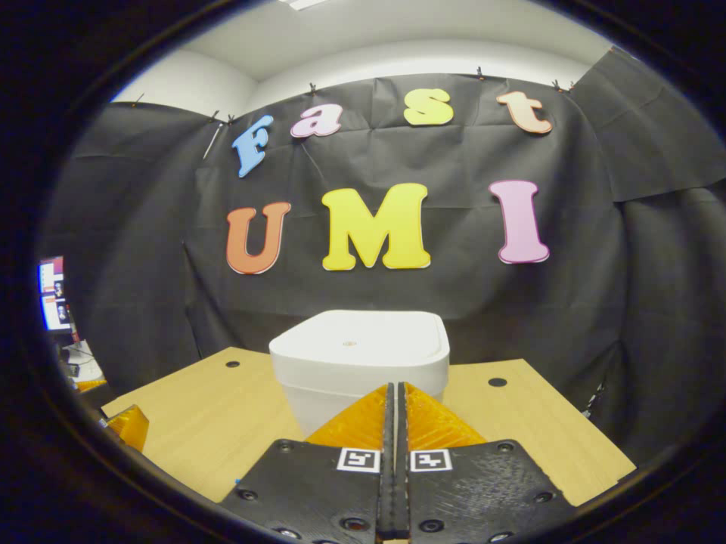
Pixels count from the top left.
more distant: pixel <597, 267> or pixel <373, 367>: Pixel <597, 267>
nearest pick (pixel <324, 237>, pixel <502, 340>): Pixel <502, 340>
more distant of pixel <220, 166> / pixel <490, 176>: Pixel <220, 166>
depth to pixel <550, 221>: 56cm
